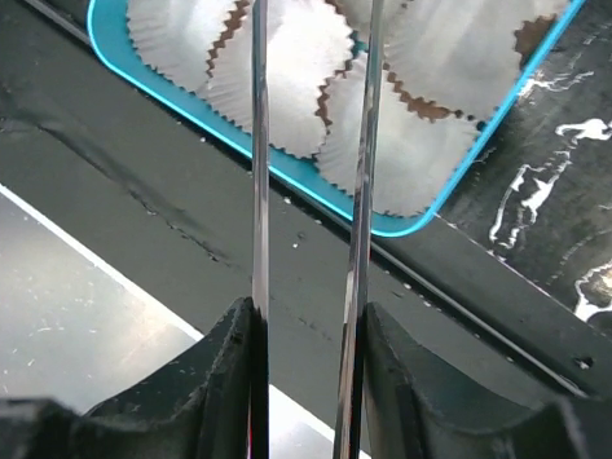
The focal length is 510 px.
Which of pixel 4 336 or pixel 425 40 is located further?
pixel 4 336

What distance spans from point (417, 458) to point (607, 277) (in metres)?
0.231

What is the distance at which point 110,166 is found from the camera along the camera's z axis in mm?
327

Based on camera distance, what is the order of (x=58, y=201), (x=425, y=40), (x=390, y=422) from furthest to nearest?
1. (x=58, y=201)
2. (x=425, y=40)
3. (x=390, y=422)

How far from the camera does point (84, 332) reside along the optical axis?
1.263 feet

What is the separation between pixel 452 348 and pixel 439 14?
0.182 m

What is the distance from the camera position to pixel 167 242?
0.331 metres

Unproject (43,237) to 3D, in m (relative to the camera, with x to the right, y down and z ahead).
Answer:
(-0.189, 0.006, 0.367)

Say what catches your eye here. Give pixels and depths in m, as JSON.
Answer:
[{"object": "white crinkled paper cups", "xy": [287, 53], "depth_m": 0.247}]

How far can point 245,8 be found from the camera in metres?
0.245

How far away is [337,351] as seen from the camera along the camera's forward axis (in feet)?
1.042

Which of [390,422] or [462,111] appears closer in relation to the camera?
[390,422]

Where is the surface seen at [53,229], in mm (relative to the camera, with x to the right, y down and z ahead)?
(-179, 0, 362)

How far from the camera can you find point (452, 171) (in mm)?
240

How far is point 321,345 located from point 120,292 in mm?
149

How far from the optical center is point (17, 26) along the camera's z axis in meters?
0.319

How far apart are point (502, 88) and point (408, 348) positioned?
15.6cm

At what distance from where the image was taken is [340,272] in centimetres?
30.2
